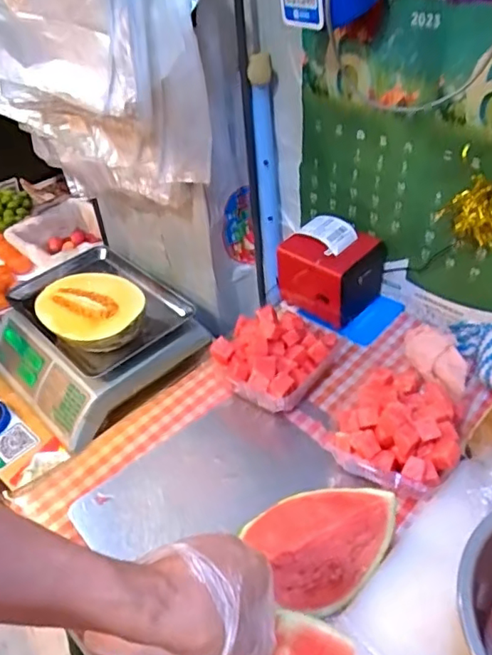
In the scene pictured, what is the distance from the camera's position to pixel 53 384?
39.81 inches

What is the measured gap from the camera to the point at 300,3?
677 mm

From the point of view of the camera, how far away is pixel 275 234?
40.25 inches

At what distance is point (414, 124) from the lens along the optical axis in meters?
0.760

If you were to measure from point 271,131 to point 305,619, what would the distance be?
74.0 centimetres

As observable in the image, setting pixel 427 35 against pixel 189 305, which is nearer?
pixel 427 35

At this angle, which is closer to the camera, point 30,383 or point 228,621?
point 228,621

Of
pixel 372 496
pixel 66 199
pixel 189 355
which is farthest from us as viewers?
pixel 66 199

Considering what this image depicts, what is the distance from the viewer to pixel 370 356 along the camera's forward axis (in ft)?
2.825

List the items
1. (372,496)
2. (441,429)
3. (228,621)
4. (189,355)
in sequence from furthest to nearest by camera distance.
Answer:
(189,355), (441,429), (372,496), (228,621)

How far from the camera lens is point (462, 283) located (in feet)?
2.751

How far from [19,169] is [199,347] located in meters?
1.754

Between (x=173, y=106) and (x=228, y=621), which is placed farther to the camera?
(x=173, y=106)

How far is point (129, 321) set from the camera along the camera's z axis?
35.89 inches

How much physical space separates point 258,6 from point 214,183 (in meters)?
0.290

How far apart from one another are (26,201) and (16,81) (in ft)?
4.980

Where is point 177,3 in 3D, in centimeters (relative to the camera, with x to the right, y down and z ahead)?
(-8.8, -41.5, 71.6)

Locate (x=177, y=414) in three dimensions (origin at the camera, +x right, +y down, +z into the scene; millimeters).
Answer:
(-97, 124, 796)

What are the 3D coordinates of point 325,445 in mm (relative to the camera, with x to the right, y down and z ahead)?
(103, 155, 743)

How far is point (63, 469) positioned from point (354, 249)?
515 mm

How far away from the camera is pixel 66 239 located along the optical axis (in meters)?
1.874

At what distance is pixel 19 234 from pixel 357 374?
134.6 centimetres

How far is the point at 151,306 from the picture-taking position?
3.485 ft
